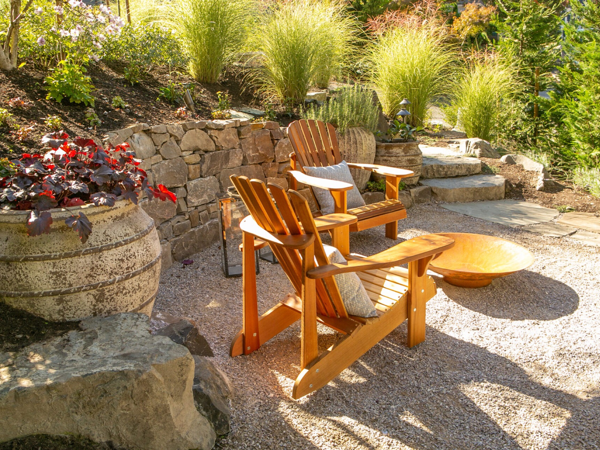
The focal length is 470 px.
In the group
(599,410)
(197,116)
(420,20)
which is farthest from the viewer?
(420,20)

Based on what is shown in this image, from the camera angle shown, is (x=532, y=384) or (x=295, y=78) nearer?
(x=532, y=384)

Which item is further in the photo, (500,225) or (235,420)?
(500,225)

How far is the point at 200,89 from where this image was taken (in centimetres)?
461

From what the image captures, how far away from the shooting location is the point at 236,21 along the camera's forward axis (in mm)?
4783

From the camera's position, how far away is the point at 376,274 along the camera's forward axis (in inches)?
104

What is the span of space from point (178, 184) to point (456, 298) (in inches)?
84.3

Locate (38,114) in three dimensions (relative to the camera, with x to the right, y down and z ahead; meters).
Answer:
(-1.72, -0.73, 3.04)

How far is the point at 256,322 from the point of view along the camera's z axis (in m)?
2.35

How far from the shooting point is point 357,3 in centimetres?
1102

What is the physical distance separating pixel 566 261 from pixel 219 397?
297 centimetres

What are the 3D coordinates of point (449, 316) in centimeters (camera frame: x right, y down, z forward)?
(89, 55, 283)

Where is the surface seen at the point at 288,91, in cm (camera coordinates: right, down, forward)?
(-12, -143, 507)

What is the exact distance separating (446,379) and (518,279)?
4.78 feet

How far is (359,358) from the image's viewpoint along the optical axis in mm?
2338

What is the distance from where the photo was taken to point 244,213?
400cm

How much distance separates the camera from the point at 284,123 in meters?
4.75

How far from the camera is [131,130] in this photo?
3.13 meters

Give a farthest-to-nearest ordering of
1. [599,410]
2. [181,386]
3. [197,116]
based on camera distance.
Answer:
[197,116], [599,410], [181,386]

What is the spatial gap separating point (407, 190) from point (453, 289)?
1.94 meters

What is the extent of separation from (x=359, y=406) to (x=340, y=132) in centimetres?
314

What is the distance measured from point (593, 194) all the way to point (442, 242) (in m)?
3.77

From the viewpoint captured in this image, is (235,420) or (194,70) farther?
(194,70)
